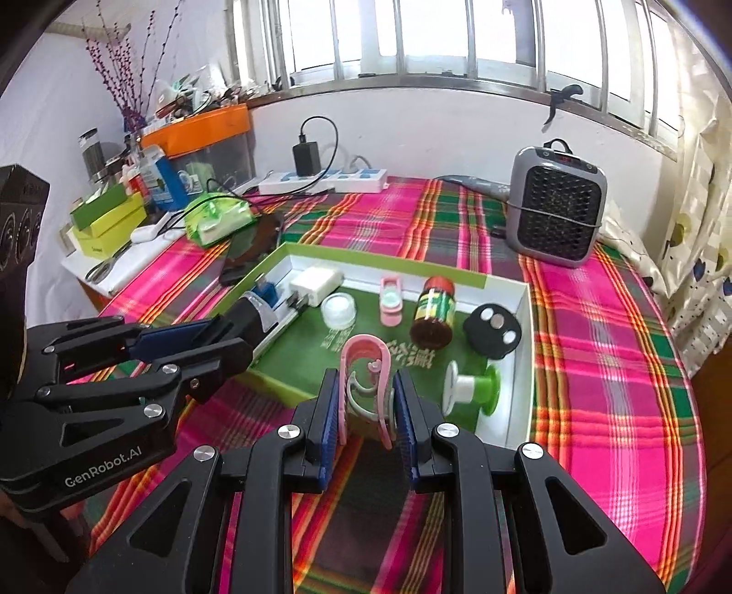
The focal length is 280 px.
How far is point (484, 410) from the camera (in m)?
0.16
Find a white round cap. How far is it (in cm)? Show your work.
Location: (339, 306)
Endpoints: (334, 293), (343, 329)
Apparent size = sqrt((343 - 334)**2 + (329 - 293)**2) = 37 px
Actual size ~ 3.1 cm
Depth = focal length * actual size / apparent size = 280 * 3.1 / 37 = 23.5 cm
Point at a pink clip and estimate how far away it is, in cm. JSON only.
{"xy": [362, 345], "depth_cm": 12.3}
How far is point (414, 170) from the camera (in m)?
0.53
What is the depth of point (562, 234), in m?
0.25
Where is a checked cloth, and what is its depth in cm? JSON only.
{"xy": [600, 372], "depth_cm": 17.1}
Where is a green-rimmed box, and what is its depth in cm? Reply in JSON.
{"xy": [291, 368], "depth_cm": 20.6}
